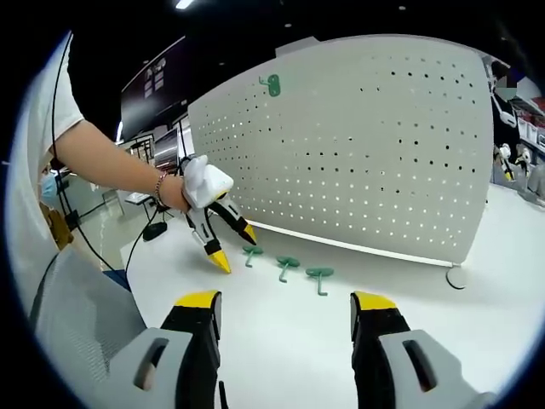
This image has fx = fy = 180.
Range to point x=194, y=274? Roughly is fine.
0.31 meters

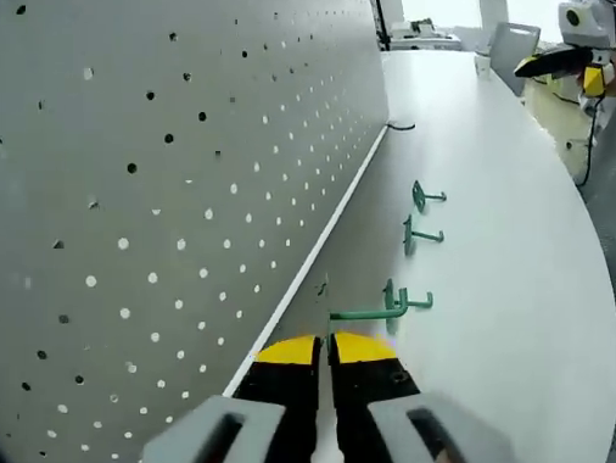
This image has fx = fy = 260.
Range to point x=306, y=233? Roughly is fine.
0.26 meters

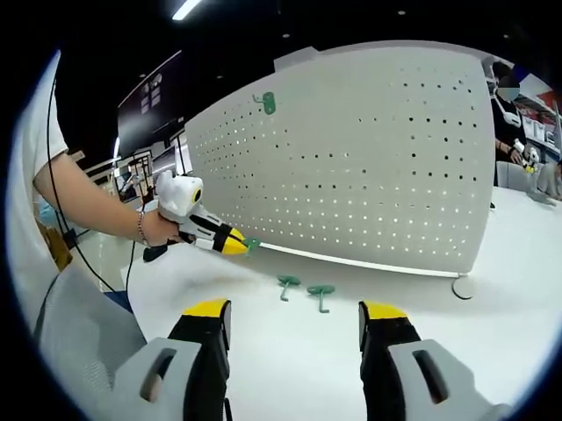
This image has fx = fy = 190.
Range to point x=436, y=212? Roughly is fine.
0.22 meters

